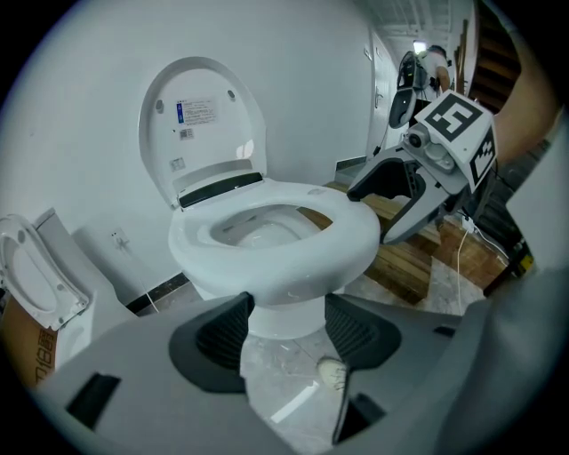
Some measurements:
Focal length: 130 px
distant one of the spot at pixel (380, 158), the lid seen at (200, 125): The lid seen at (200, 125)
farther target (the spot at pixel (258, 283), the spot at pixel (382, 222)): The spot at pixel (382, 222)
camera range to the spot at pixel (283, 123): 65.8 cm
viewer distance to the spot at pixel (292, 112): 65.3 cm
the spot at pixel (332, 187) distance from lens: 115.6 cm
